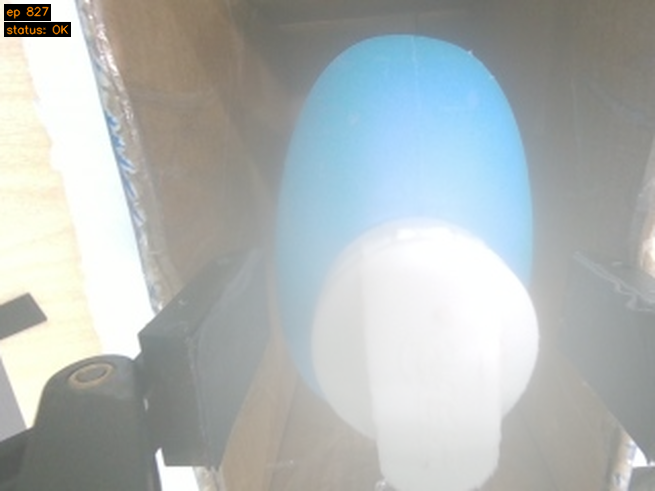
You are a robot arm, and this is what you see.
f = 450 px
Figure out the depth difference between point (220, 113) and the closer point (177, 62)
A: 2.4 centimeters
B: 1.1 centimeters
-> A: 2.4 centimeters
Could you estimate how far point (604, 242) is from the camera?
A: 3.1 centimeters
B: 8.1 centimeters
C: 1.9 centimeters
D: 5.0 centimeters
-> B: 8.1 centimeters
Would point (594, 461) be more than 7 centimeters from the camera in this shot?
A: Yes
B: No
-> A: Yes
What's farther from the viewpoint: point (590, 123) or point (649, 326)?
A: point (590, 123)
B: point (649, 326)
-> A: point (590, 123)
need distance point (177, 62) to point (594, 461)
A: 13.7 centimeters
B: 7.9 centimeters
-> A: 13.7 centimeters
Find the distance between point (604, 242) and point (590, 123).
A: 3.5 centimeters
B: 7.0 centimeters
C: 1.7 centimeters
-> A: 3.5 centimeters
